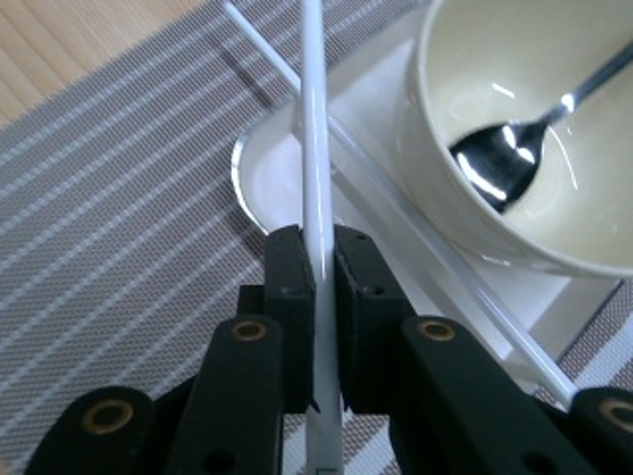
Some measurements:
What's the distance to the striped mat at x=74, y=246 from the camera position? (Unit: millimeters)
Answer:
It's 166 mm away.
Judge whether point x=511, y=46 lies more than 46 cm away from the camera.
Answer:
no
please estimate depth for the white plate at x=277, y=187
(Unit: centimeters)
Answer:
The depth is 18.7 cm.
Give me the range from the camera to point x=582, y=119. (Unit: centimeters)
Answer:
Point x=582, y=119 sits about 19.8 cm away.
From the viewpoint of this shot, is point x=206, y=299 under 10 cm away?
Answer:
no
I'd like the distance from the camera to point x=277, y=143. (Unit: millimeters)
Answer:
I'd say 191 mm.
